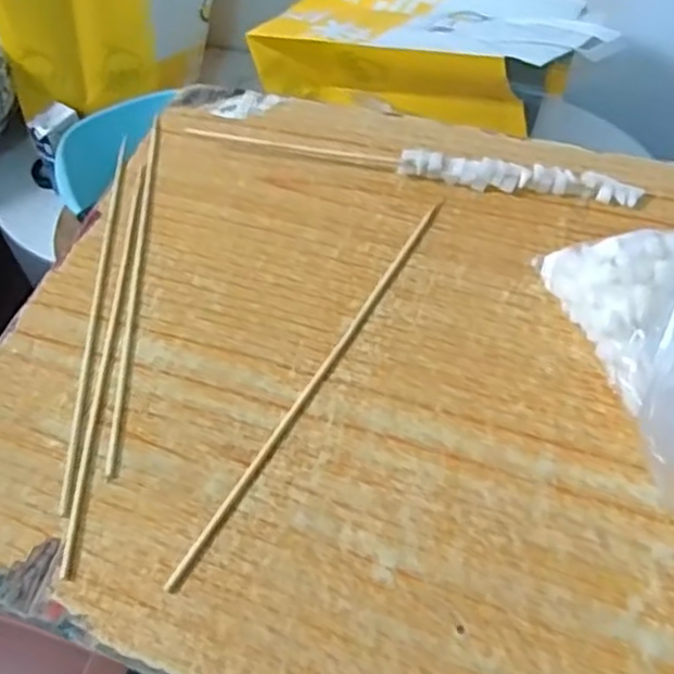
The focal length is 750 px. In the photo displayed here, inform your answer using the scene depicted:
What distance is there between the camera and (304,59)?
3.093 ft

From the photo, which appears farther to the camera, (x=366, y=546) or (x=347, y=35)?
(x=347, y=35)

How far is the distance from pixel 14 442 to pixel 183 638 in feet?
0.488

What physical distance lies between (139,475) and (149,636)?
3.26 inches

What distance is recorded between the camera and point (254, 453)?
0.403 meters

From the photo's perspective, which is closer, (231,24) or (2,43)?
(2,43)

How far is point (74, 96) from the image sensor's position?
100.3 cm

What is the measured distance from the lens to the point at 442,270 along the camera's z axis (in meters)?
0.470

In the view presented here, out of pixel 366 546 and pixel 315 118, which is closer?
pixel 366 546

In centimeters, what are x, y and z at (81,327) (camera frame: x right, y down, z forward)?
(-15.8, -0.6, 45.4)

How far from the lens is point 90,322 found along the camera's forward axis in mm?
455

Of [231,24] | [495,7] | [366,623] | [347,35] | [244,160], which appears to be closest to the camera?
[366,623]

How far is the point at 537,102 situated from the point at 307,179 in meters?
0.741

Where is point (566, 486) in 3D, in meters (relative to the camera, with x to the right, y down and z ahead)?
(0.115, 0.075, 0.390)

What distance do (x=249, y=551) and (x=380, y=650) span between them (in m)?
0.077

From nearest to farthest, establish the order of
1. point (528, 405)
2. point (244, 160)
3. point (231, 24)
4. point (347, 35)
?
1. point (528, 405)
2. point (244, 160)
3. point (347, 35)
4. point (231, 24)

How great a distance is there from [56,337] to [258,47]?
1.977 ft

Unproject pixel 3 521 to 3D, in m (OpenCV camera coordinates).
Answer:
(-0.174, 0.097, 0.384)

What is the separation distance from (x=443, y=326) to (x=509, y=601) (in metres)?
0.157

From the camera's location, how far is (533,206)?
0.499 meters

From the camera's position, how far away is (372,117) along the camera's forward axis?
56.0cm

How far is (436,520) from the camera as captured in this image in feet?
1.246

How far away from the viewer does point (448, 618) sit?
0.353 metres
